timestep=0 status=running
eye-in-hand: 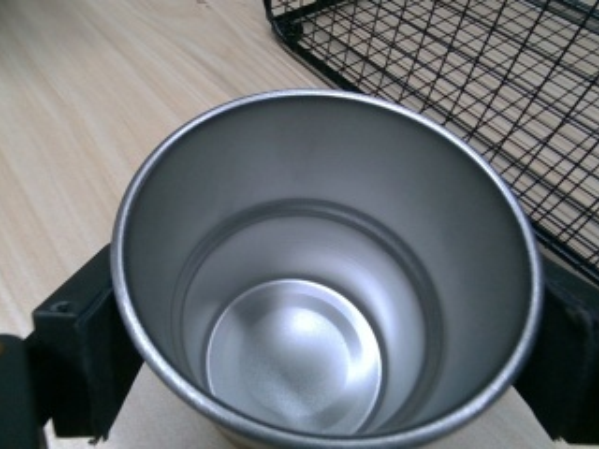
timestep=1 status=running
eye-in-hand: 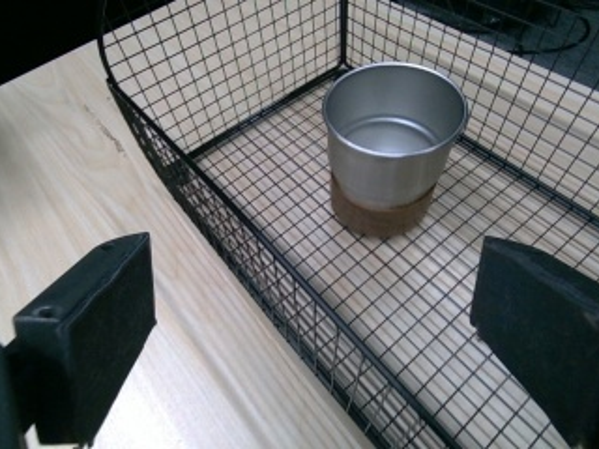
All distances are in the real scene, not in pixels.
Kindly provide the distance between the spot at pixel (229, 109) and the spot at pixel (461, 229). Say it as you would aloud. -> twenty-three centimetres
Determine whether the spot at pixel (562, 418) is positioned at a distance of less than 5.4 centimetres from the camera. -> no
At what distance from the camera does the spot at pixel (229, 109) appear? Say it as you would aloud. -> thirty-eight centimetres
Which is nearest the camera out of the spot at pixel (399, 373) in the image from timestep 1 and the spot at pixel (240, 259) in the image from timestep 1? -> the spot at pixel (399, 373) in the image from timestep 1
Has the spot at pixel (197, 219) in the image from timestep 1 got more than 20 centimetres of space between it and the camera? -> yes
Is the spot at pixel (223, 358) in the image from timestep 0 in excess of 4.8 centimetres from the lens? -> yes
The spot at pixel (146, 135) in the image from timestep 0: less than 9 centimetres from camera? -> no
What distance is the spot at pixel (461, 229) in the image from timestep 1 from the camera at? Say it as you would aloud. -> twenty-nine centimetres
